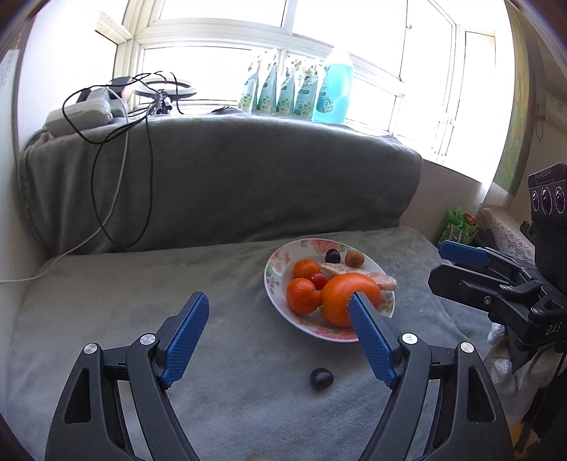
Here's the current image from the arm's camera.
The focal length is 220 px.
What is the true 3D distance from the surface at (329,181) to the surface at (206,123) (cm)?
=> Estimated: 23.3 cm.
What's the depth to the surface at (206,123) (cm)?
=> It's roughly 25.8 cm from the lens.
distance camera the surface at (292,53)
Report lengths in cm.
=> 81.6 cm from the camera.
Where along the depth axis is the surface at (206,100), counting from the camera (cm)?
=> Approximately 83.8 cm.
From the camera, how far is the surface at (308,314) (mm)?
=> Roughly 248 mm.
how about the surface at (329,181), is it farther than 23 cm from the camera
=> Yes
